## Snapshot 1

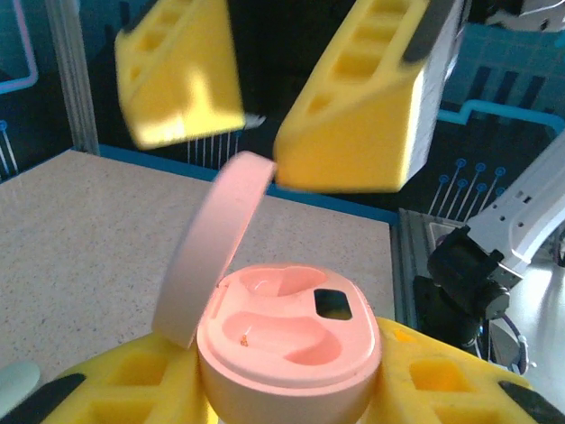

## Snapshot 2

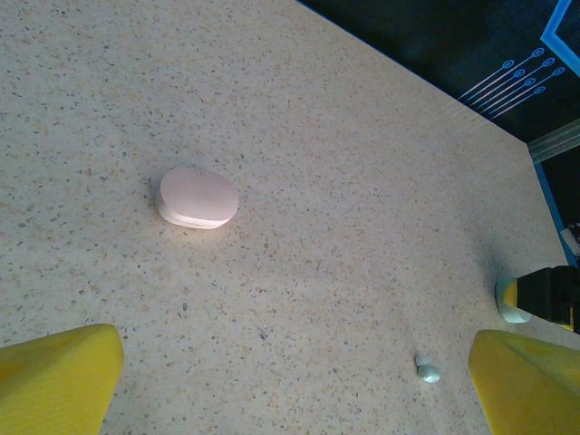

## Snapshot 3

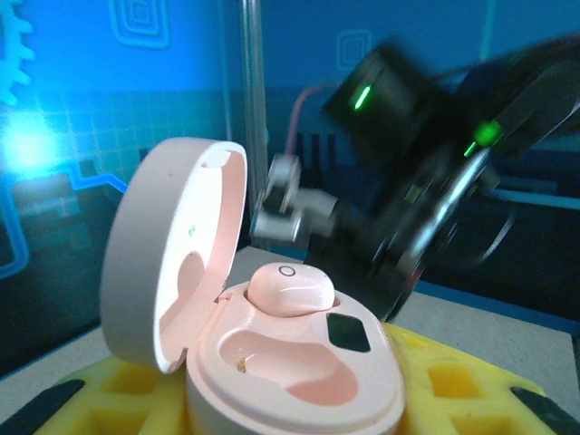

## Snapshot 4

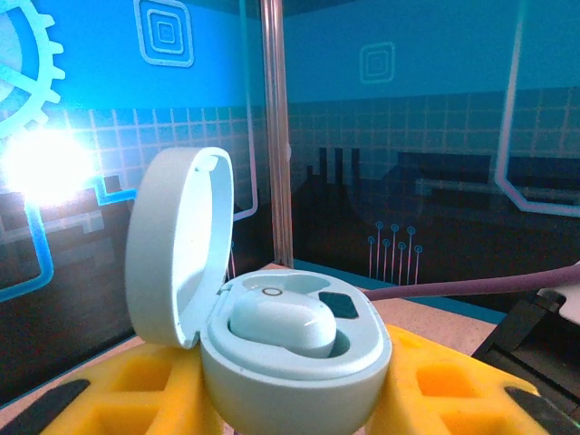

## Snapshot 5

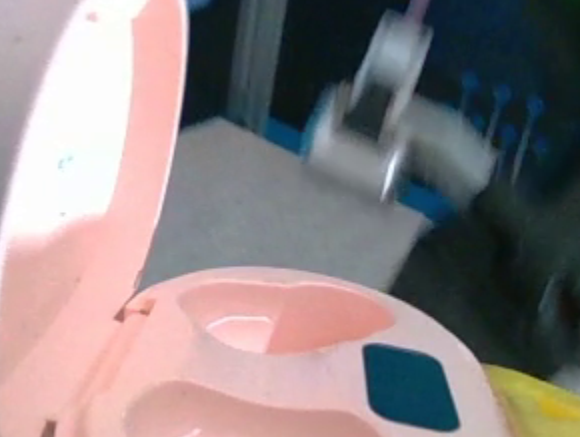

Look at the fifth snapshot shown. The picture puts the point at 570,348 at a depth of 25 cm.
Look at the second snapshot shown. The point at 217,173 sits 30 cm from the camera.
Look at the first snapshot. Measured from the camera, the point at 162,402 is 6 cm away.
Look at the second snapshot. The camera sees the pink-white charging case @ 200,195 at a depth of 25 cm.
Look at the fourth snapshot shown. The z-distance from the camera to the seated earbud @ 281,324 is 7 cm.
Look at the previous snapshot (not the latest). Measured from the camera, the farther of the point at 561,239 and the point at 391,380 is the point at 561,239.
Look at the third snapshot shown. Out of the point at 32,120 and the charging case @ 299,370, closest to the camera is the charging case @ 299,370.
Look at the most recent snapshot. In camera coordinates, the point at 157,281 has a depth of 64 cm.
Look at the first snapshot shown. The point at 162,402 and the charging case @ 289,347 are 2 cm apart.
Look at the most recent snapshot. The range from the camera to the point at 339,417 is 7 cm.
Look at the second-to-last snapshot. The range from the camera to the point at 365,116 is 76 cm.
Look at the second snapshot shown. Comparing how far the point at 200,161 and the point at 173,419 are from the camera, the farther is the point at 200,161.
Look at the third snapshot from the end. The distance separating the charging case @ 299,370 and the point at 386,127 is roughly 20 cm.
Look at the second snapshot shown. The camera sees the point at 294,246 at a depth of 31 cm.
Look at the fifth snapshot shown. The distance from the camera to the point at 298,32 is 92 cm.
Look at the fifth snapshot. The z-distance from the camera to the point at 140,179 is 10 cm.
